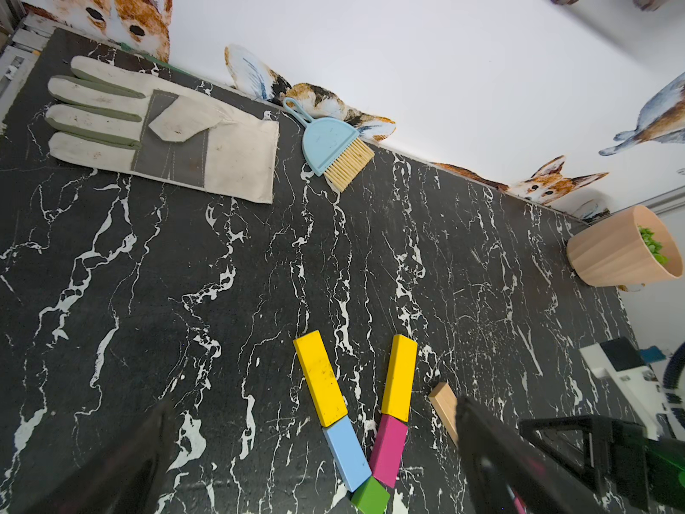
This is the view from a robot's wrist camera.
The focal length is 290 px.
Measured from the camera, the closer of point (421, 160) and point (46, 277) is point (46, 277).
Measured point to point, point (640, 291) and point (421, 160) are 594 mm apart.
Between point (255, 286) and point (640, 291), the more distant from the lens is point (640, 291).
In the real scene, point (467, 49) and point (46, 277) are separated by 541 mm, point to point.
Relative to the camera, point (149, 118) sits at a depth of 321 mm.
